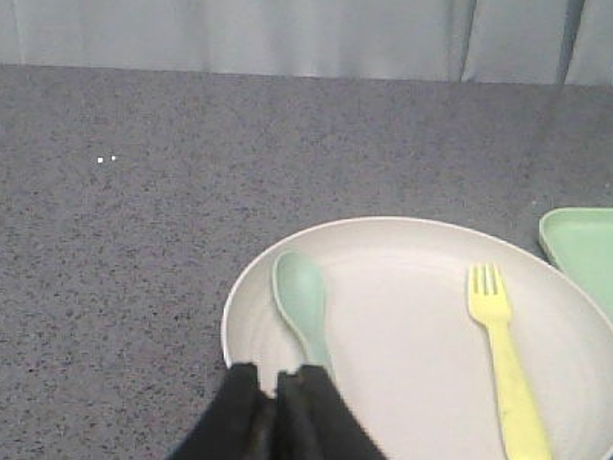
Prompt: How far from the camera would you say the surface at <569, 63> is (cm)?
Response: 78.1 cm

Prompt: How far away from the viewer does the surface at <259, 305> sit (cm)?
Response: 44.9 cm

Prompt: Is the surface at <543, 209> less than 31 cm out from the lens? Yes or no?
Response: No

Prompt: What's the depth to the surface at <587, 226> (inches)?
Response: 22.3 in

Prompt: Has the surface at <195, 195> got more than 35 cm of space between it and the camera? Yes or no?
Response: Yes

